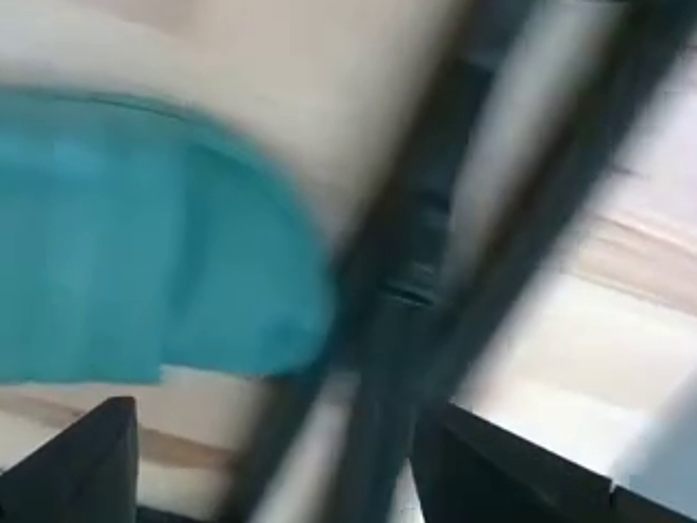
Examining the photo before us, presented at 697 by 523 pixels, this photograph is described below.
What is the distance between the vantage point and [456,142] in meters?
0.241

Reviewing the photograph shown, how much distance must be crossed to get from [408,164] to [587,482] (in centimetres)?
18.0

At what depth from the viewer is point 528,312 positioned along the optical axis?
0.325m

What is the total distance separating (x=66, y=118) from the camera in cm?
21.8

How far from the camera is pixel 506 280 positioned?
0.303 m

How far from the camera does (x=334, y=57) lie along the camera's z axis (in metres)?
0.260

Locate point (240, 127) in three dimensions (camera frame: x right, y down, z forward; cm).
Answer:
(-4.1, -5.0, 26.7)

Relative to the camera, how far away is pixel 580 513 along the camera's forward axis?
0.073m

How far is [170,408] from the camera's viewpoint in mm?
327

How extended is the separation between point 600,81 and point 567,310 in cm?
10.2

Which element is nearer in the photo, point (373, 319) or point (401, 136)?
point (373, 319)

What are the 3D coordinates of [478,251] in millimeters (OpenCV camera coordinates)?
(51, -4, 302)

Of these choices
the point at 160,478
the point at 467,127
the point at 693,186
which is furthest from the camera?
the point at 160,478

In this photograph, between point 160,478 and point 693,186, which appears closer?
point 693,186

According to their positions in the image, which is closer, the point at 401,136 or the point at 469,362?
the point at 401,136

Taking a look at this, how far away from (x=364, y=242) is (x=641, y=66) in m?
0.112

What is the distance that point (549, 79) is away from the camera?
0.901 feet

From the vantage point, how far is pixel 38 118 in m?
0.212

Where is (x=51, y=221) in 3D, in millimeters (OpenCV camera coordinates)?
(-92, -13, 210)

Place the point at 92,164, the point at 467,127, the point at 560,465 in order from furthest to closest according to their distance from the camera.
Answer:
the point at 467,127, the point at 92,164, the point at 560,465

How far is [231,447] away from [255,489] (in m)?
0.024

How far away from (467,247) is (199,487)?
0.181 metres

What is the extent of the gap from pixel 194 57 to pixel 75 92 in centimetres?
4.5
